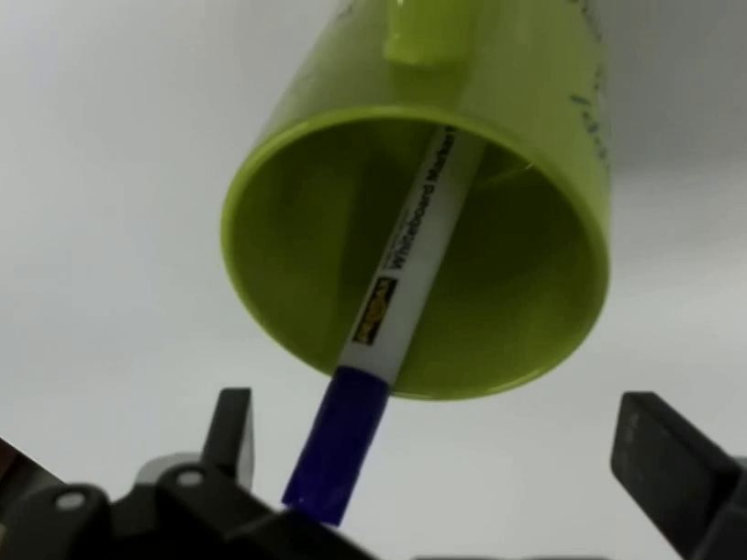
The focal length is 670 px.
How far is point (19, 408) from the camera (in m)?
0.48
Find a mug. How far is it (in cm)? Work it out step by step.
Location: (484, 67)
Edge pixels: (226, 199), (608, 199)
Size in the image = 608 - 226 = 382 px
Physical size: about 7.7 cm
Depth = focal length * physical size / size in the image = 670 * 7.7 / 382 = 13.5 cm
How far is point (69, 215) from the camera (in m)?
0.31
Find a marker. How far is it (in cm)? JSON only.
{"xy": [321, 485], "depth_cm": 16.0}
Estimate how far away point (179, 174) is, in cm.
27.6
